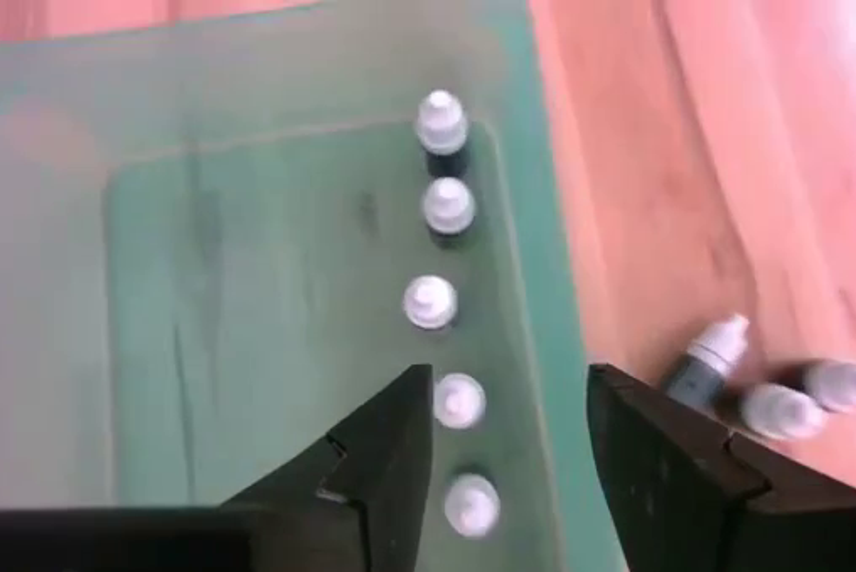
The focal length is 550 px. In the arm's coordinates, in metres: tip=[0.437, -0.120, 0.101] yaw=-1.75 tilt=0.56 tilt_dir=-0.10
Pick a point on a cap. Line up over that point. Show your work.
Cap: pixel (447, 196)
Going straight down, the gripper lands at: (509, 400)
Gap right in the image ≈ -0.021 m
Gap up in the image ≈ 0.067 m
Image right, in the arm's axes = (cos(yaw), sin(yaw)) = (cos(-1.75), sin(-1.75)) = (-0.178, -0.984)
Image up, in the arm's axes = (-sin(yaw), cos(yaw)) = (0.984, -0.178)
Move = gap right * image right + gap up * image up = -0.021 * (-0.178, -0.984) + 0.067 * (0.984, -0.178) = (0.070, 0.009) m
New position = tip + move = (0.437, -0.120) + (0.070, 0.009) = (0.507, -0.111) m
Distance to move = sqrt(0.070^2 + 0.009^2) = 0.071 m
Lined up to begin with (within 0.02 m)? 0.071 >= 0.02, so no
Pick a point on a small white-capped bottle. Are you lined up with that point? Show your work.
Small white-capped bottle: pixel (784, 415)
Going straight down, the gripper lands at: (509, 400)
Gap right in the image ≈ 0.087 m
Gap up in the image ≈ -0.006 m
Image right, in the arm's axes = (cos(yaw), sin(yaw)) = (cos(-1.75), sin(-1.75)) = (-0.178, -0.984)
Image up, in the arm's axes = (-sin(yaw), cos(yaw)) = (0.984, -0.178)
Move = gap right * image right + gap up * image up = 0.087 * (-0.178, -0.984) + (-0.006) * (0.984, -0.178) = (-0.021, -0.085) m
New position = tip + move = (0.437, -0.120) + (-0.021, -0.085) = (0.416, -0.205) m
Distance to move = sqrt((-0.021)^2 + (-0.085)^2) = 0.088 m
Lined up (within 0.02 m)? 0.088 >= 0.02, so no
